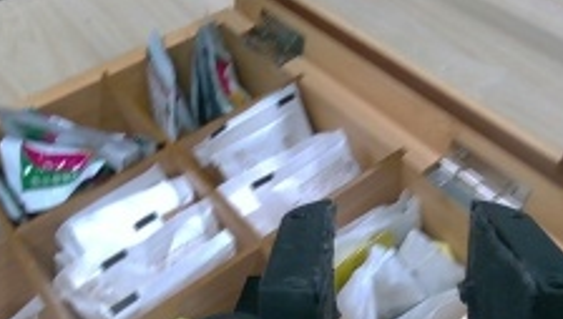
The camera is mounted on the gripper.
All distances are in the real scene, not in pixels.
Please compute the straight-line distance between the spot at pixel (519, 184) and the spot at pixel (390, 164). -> 2.0 inches.
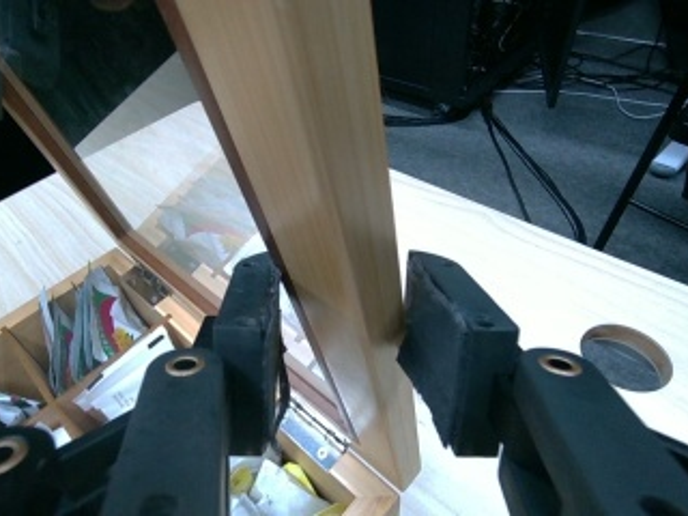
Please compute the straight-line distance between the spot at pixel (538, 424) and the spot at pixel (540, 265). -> 13.0 inches.
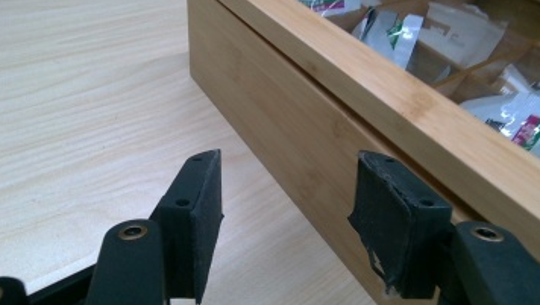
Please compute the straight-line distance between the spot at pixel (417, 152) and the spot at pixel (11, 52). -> 11.6 inches.
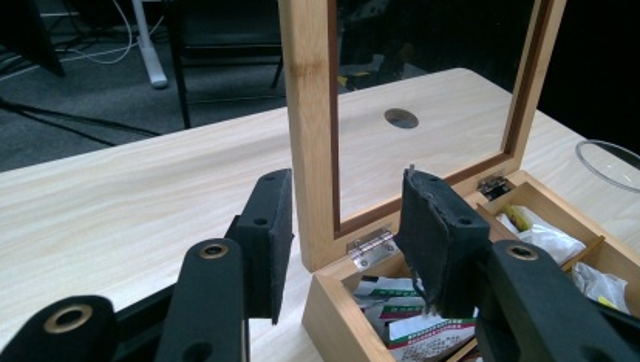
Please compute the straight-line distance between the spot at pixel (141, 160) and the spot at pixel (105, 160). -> 1.4 inches.
